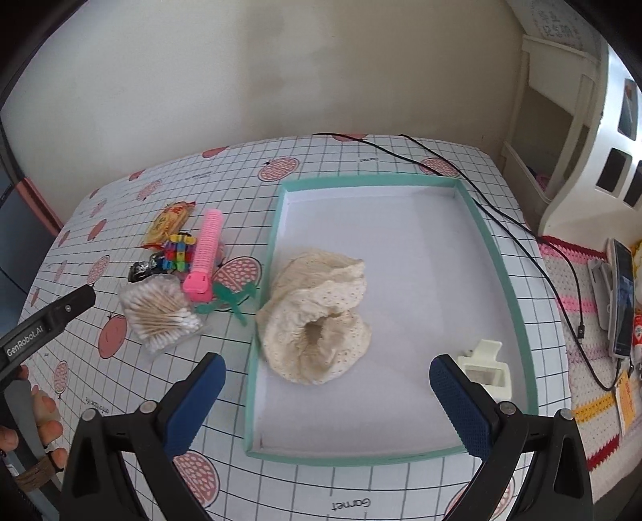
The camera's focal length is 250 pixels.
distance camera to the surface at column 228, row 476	15 centimetres.
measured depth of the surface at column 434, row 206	28 centimetres.
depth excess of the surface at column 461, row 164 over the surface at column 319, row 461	20 centimetres.
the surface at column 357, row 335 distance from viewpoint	18 centimetres.
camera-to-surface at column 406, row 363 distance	19 centimetres.
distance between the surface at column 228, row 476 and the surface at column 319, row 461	9 centimetres.
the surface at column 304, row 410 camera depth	18 centimetres.
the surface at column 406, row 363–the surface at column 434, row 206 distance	20 centimetres.
